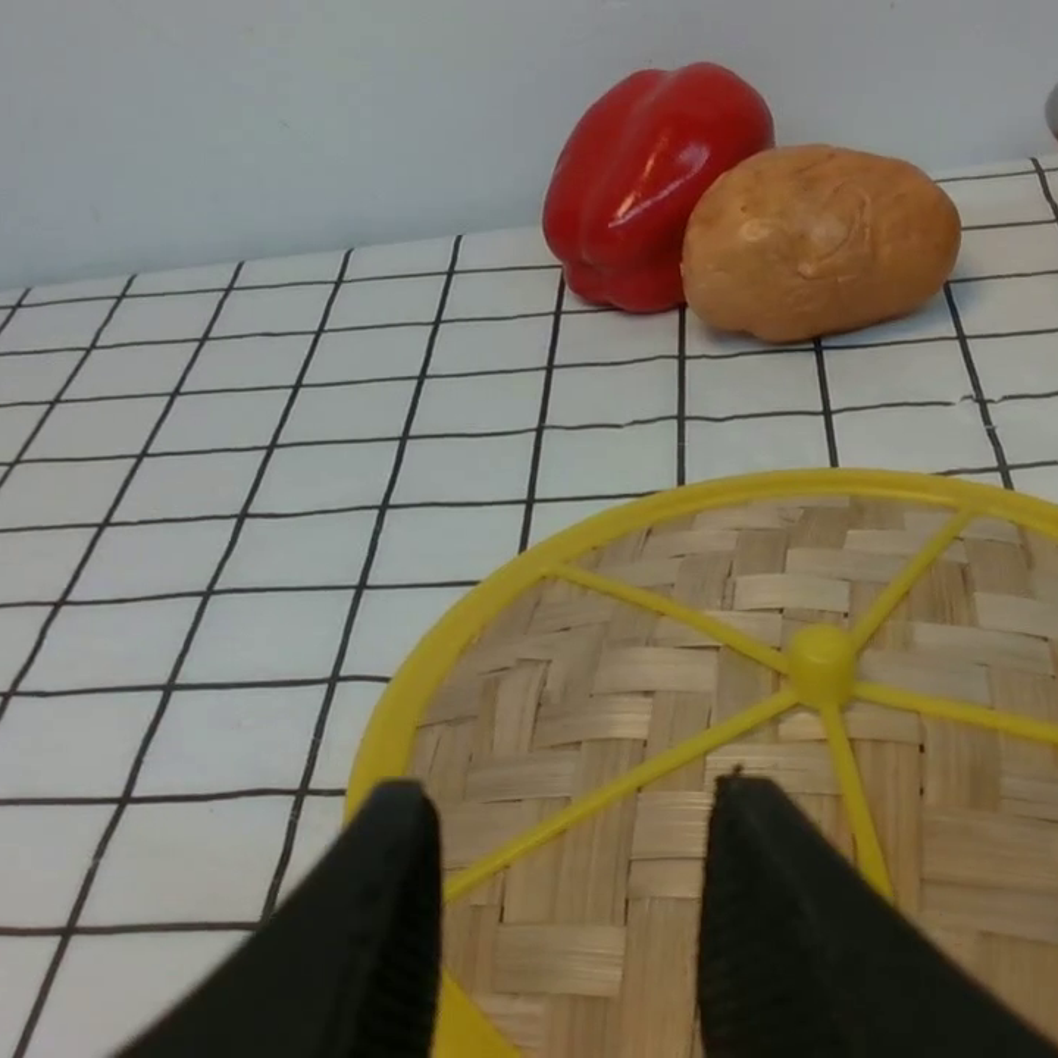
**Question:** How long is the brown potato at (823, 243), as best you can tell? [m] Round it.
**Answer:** 0.09 m.

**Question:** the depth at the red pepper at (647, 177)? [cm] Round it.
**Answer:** 45 cm.

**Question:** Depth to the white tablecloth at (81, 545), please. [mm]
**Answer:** 423 mm.

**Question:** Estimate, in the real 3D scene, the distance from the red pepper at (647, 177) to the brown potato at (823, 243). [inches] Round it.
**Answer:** 3 in.

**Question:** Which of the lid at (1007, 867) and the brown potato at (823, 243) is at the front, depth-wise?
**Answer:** The lid.

